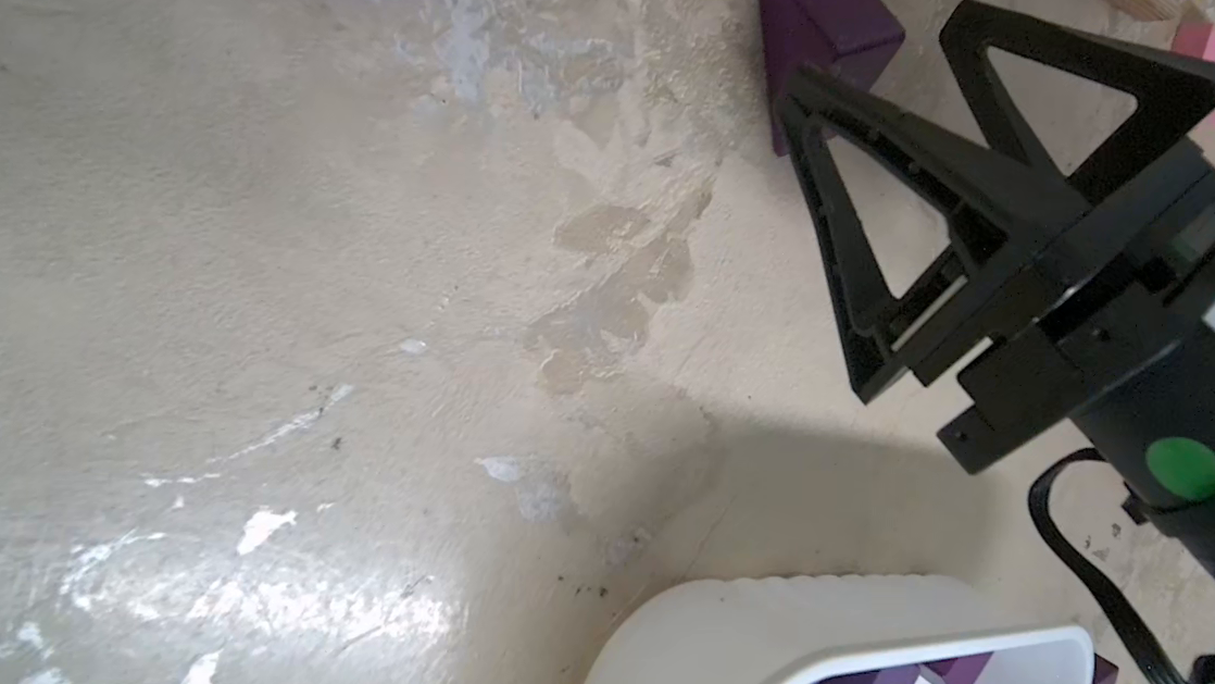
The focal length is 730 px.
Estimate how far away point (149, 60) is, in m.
0.134
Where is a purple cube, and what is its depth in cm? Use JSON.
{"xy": [831, 28], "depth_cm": 20.3}
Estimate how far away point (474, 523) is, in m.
0.195
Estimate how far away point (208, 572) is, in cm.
16.1
